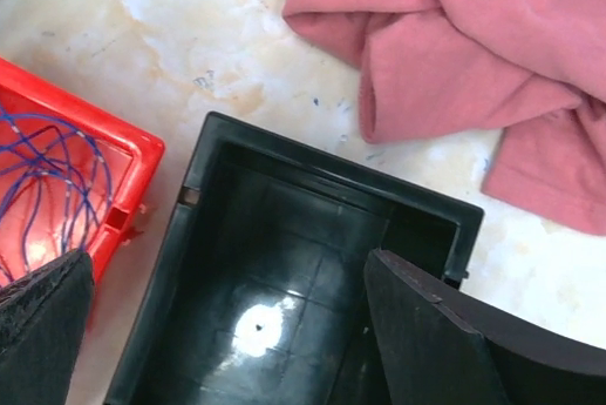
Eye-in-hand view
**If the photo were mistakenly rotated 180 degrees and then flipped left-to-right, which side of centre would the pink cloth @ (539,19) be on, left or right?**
right

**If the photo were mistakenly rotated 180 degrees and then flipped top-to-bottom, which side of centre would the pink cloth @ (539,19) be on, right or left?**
left

